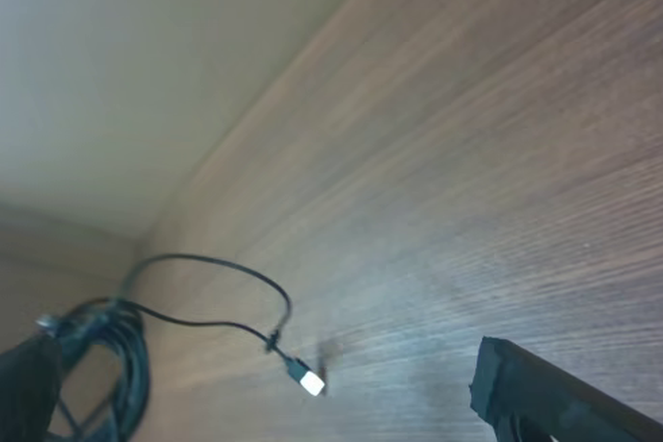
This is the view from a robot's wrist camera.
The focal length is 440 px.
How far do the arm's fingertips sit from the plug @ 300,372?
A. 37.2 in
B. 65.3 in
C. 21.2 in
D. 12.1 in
D
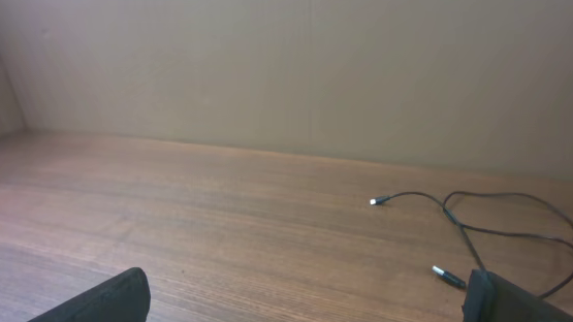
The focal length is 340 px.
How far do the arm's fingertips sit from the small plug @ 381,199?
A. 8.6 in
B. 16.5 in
B
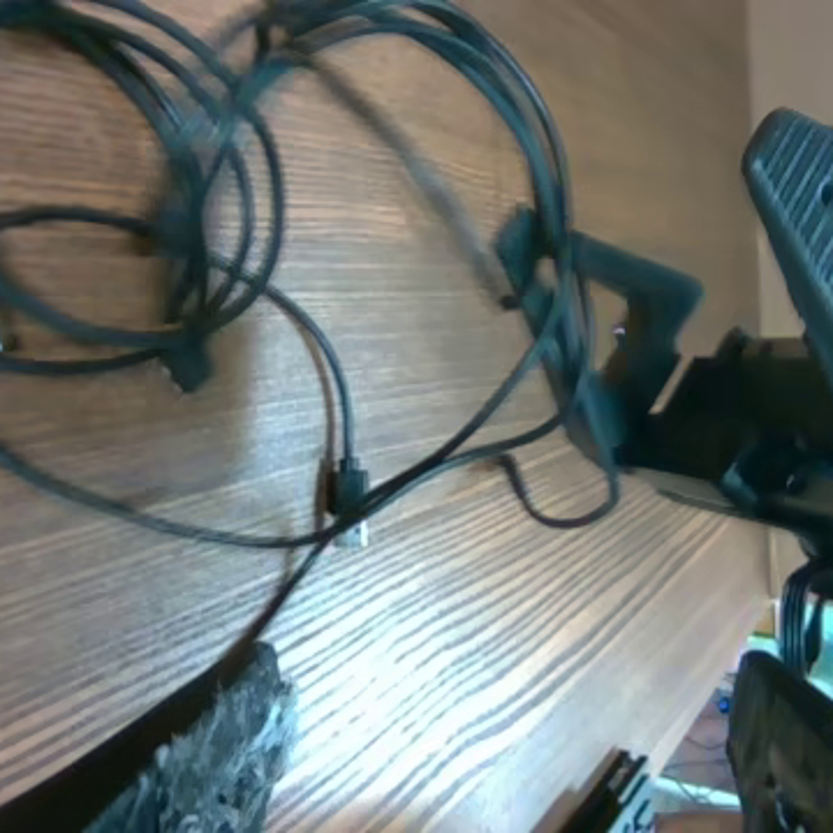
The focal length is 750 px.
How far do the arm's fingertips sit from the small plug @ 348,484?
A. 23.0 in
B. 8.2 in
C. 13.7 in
B
